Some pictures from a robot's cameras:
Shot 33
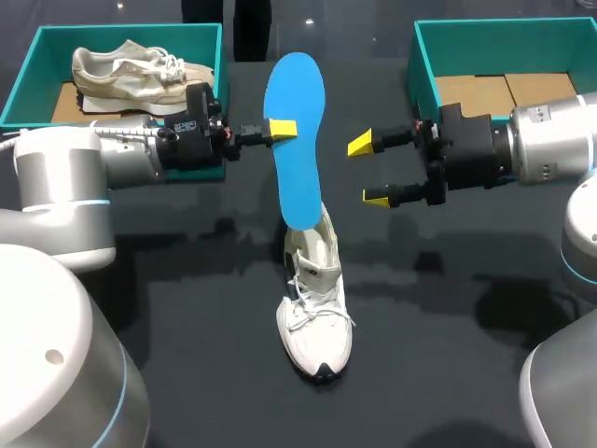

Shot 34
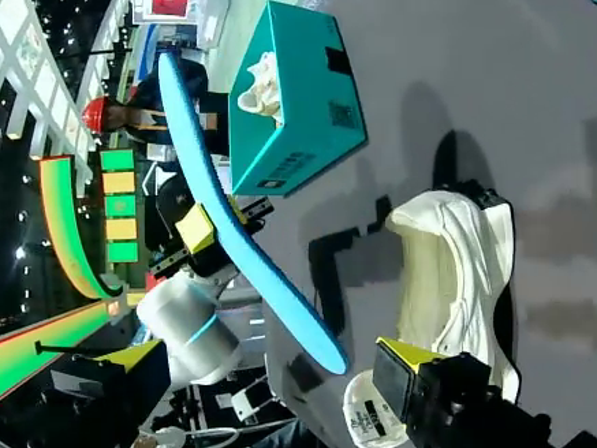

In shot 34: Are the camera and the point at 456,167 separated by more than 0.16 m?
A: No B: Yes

B

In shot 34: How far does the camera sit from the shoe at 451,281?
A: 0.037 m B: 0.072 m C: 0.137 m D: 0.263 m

D

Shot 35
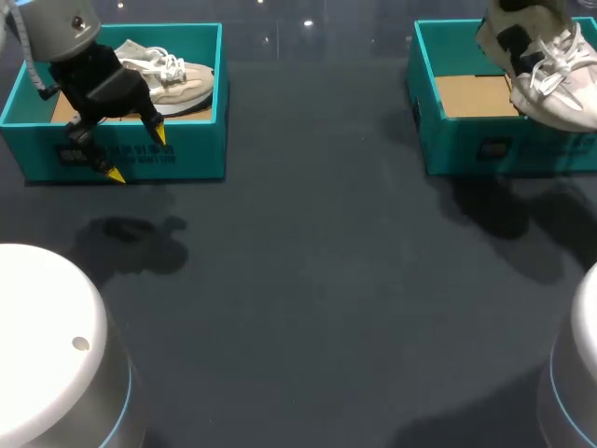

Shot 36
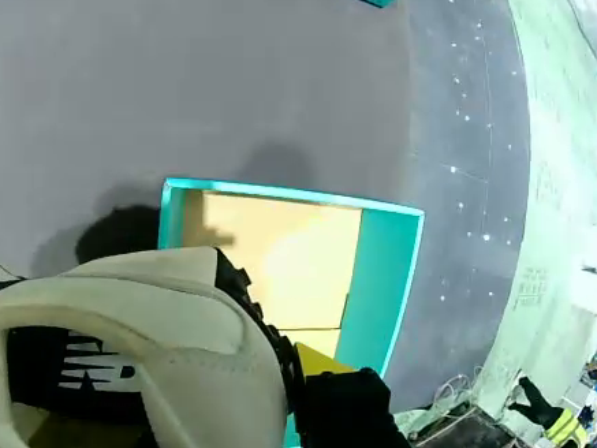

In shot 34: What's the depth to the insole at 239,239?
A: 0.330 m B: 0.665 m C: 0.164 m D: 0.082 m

C

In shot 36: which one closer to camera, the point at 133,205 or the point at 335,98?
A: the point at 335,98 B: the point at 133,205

B

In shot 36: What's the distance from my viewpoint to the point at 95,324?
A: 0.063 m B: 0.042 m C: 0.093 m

A

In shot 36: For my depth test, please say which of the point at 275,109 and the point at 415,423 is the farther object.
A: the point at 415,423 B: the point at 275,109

A

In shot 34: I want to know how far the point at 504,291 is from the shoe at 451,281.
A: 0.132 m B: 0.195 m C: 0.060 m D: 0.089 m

C

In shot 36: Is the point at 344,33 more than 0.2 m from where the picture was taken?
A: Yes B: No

A

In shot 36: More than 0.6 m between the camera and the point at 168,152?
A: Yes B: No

B

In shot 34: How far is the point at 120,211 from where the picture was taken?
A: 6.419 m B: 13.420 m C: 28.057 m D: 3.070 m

A

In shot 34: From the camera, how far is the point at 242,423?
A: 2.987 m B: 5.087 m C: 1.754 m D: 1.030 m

C

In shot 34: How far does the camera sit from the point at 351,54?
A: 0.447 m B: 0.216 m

A

